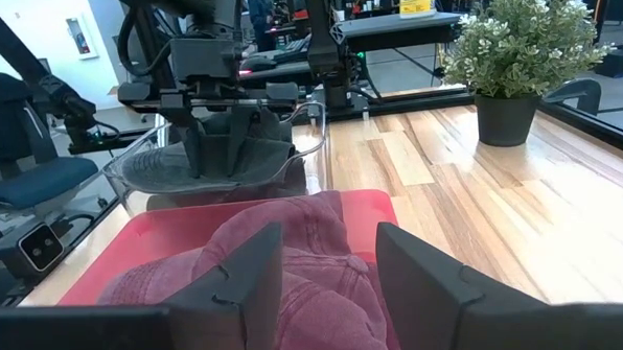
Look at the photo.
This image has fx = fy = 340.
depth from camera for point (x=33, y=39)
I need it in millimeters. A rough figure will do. 4369 millimetres
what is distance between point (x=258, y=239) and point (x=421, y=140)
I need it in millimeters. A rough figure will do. 533 millimetres
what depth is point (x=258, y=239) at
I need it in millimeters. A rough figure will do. 89 millimetres
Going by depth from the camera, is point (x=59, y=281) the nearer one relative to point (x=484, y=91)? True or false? True
